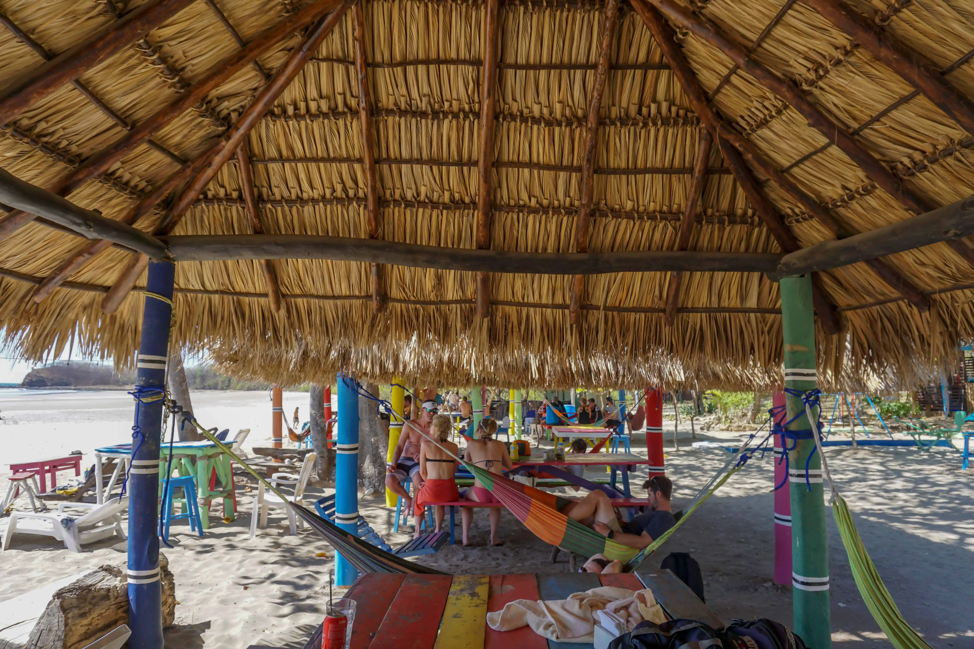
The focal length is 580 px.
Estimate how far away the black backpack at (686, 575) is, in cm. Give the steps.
Opposite edges: (661, 563), (704, 597)
Physical size ≈ 29.2 cm
Size in the image = √((704 - 661)² + (597 - 563)²) = 55 px
Depth = focal length × physical size / size in the image = 580 × 29.2 / 55 = 307.9 cm
